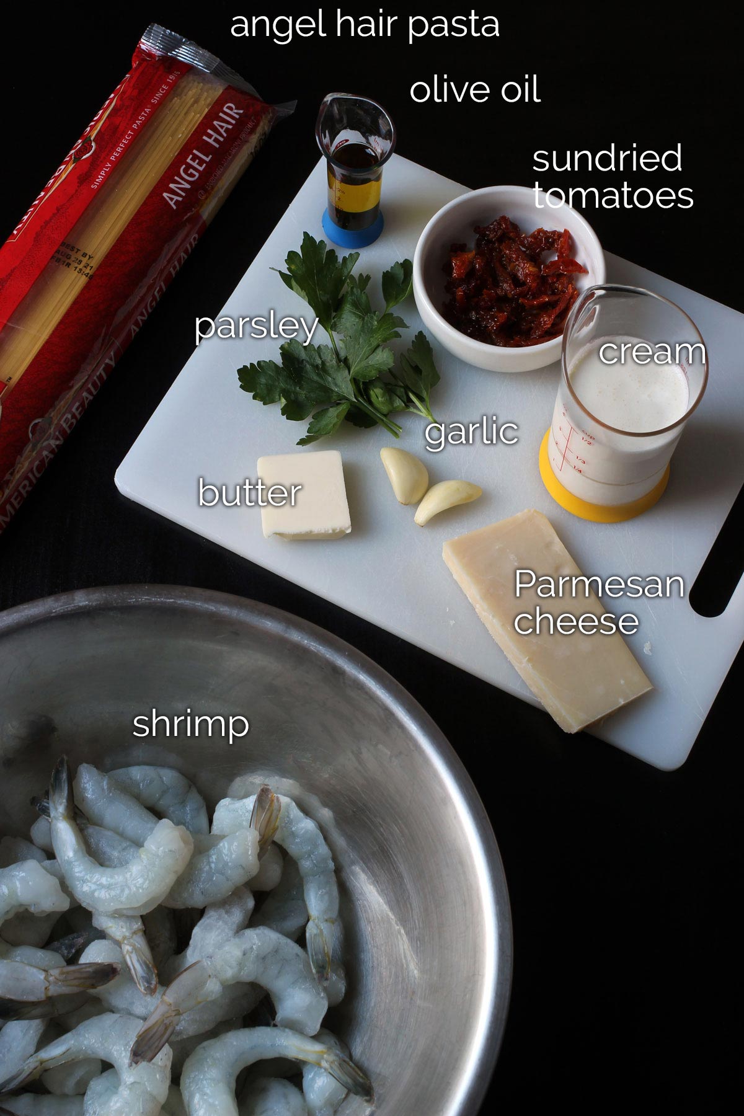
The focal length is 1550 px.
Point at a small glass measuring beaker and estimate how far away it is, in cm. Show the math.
Pixel: (620, 402)
Opposite edges: (591, 518), (647, 290)
Apparent size = sqrt((647 - 591)^2 + (518 - 290)^2) = 235 px
Real size ≈ 10.2 cm
Depth = focal length * real size / apparent size = 1550 * 10.2 / 235 = 67.3 cm
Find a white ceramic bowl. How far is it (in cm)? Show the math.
Pixel: (463, 234)
Opposite edges: (443, 345), (541, 191)
Apparent size = sqrt((541 - 443)^2 + (345 - 191)^2) = 183 px
Real size ≈ 8.4 cm
Depth = focal length * real size / apparent size = 1550 * 8.4 / 183 = 71.1 cm
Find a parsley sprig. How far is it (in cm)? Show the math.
Pixel: (349, 351)
Opposite edges: (322, 241), (354, 424)
Apparent size = sqrt((354 - 322)^2 + (424 - 241)^2) = 186 px
Real size ≈ 8.5 cm
Depth = focal length * real size / apparent size = 1550 * 8.5 / 186 = 70.8 cm
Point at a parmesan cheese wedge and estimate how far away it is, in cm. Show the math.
Pixel: (544, 655)
Opposite edges: (478, 530), (611, 711)
Apparent size = sqrt((611 - 478)^2 + (711 - 530)^2) = 225 px
Real size ≈ 9.9 cm
Depth = focal length * real size / apparent size = 1550 * 9.9 / 225 = 68.2 cm
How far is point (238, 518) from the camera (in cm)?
71.4
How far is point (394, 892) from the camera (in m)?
0.618
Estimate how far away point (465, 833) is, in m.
0.565
